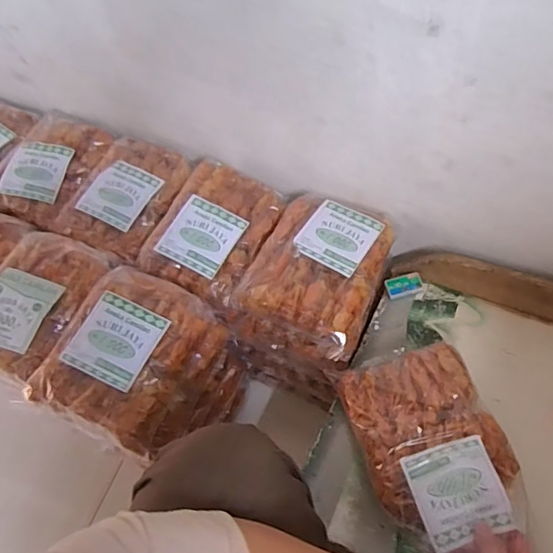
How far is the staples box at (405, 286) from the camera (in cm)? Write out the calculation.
Endpoints: (384, 291), (423, 283)
Physical size ≈ 5.7 cm
Size in the image = √((423 - 384)² + (291 - 283)²) = 40 px
Focal length ≈ 500 px
Distance = focal length · physical size / size in the image = 500 · 5.7 / 40 = 71.2 cm
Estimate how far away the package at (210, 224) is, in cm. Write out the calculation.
Endpoints: (247, 176), (178, 284)
Physical size ≈ 18.5 cm
Size in the image = √((247 - 178)² + (284 - 176)²) = 128 px
Distance = focal length · physical size / size in the image = 500 · 18.5 / 128 = 72.3 cm
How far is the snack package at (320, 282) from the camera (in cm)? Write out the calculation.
Endpoints: (338, 200), (283, 350)
Physical size ≈ 22.7 cm
Size in the image = √((338 - 283)² + (350 - 200)²) = 160 px
Distance = focal length · physical size / size in the image = 500 · 22.7 / 160 = 70.9 cm
